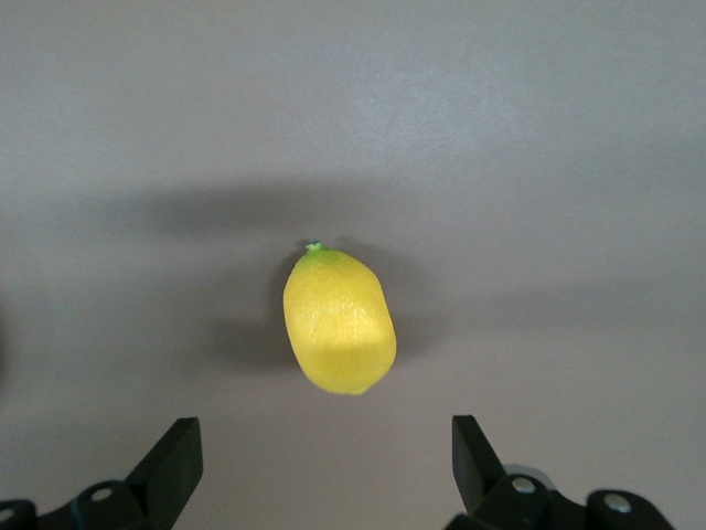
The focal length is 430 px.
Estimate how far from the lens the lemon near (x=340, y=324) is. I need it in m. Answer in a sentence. It's roughly 0.223 m from the lens.
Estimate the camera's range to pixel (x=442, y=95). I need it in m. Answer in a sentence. I'd say 0.251 m.
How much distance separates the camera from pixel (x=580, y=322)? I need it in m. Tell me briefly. About 0.287 m.
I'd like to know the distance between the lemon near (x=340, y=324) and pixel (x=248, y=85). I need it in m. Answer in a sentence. The distance is about 0.149 m.
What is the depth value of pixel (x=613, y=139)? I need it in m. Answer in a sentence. The camera is 0.258 m from pixel (x=613, y=139).
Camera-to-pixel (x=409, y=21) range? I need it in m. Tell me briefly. 0.241 m.
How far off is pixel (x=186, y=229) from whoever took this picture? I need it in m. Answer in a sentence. It's 0.270 m away.
